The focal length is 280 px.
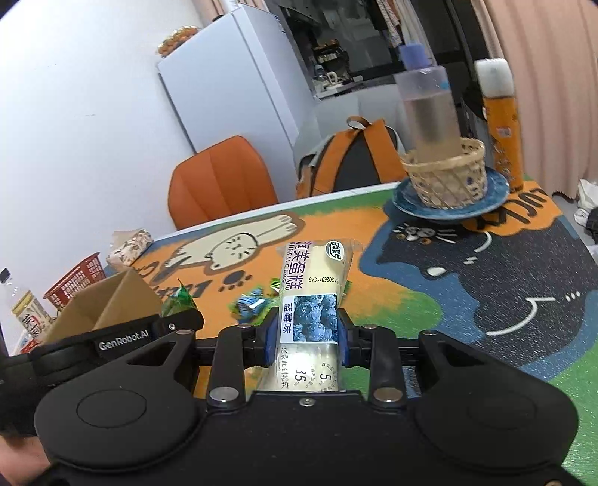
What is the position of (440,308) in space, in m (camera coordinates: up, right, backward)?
(-0.055, 0.118, -0.224)

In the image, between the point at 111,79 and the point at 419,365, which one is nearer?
the point at 419,365

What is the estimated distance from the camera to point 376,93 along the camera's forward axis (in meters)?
0.758

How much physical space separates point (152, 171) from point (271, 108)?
1.901 ft

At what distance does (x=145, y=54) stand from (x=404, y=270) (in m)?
1.501

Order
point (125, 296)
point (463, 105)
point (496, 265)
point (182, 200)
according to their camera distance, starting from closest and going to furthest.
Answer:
point (496, 265)
point (125, 296)
point (182, 200)
point (463, 105)

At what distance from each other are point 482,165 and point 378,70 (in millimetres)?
3022

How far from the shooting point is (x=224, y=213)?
1197 mm

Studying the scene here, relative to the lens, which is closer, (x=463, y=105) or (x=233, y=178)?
(x=233, y=178)

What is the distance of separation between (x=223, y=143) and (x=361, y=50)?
2.454 metres

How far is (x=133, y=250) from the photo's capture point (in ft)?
2.241

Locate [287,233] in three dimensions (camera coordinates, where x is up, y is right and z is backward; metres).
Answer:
(0.022, -0.033, -0.463)

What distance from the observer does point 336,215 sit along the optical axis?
17.78 inches

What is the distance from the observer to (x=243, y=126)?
112.0 centimetres

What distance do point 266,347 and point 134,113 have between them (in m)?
1.303

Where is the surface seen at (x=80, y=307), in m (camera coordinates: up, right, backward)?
(-0.096, -0.355, -0.323)

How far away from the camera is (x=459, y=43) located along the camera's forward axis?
2.042 metres

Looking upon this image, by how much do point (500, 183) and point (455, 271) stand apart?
0.153 metres

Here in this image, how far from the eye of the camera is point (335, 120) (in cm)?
85.8

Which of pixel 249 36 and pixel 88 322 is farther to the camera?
pixel 249 36

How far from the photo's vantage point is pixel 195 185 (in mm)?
1150

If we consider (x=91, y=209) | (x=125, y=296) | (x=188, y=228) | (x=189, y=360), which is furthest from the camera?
(x=91, y=209)

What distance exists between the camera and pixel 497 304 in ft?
0.647
